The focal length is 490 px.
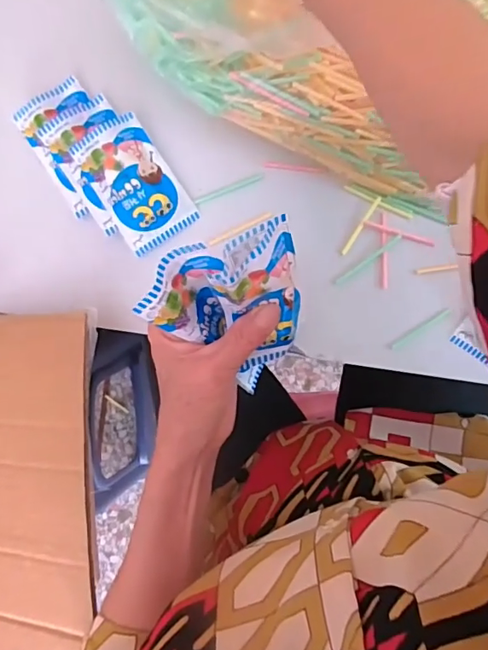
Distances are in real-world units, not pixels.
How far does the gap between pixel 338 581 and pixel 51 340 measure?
0.267 meters

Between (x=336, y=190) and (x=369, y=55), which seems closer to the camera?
(x=369, y=55)

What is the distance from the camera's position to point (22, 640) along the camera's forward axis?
40.7cm

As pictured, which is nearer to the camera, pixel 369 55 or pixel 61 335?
pixel 369 55

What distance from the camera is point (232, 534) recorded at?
1.479 ft

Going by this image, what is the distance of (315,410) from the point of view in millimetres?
658

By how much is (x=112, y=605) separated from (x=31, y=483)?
120 millimetres

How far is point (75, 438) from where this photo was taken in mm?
379

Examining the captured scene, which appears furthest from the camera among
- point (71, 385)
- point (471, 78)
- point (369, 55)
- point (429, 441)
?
point (429, 441)

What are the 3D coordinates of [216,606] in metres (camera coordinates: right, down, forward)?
(-0.016, 0.159, 0.276)

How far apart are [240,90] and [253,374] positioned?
211 millimetres

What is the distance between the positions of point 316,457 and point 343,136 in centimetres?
28.9

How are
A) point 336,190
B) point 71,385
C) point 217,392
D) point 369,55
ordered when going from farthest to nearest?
point 336,190 > point 71,385 > point 217,392 > point 369,55

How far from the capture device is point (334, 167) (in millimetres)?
400

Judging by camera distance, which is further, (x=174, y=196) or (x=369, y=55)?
(x=174, y=196)

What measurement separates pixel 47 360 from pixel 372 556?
274 millimetres

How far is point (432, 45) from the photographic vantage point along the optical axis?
9.23 inches

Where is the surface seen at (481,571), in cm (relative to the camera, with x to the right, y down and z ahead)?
(11.2, 11.6, 23.0)

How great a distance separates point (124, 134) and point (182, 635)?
1.190 feet

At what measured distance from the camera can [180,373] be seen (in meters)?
0.308

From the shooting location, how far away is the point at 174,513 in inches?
13.36

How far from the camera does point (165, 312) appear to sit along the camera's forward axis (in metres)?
0.282

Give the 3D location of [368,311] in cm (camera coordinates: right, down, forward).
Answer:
(10.9, -1.2, 42.6)
